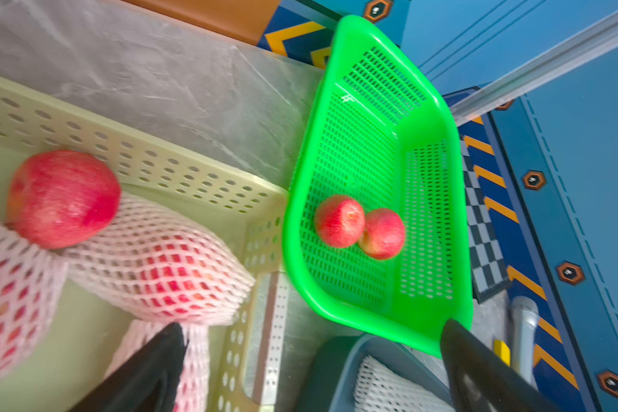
Turning the camera which way, right or left, would fail to move the apple at [64, 191] toward the centre of the frame? Return JSON. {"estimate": "right"}
Suppose the image is mirrored so that its top and bottom trade places. Is the apple at [64, 191] then on the left or right side? Return JSON. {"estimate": "left"}
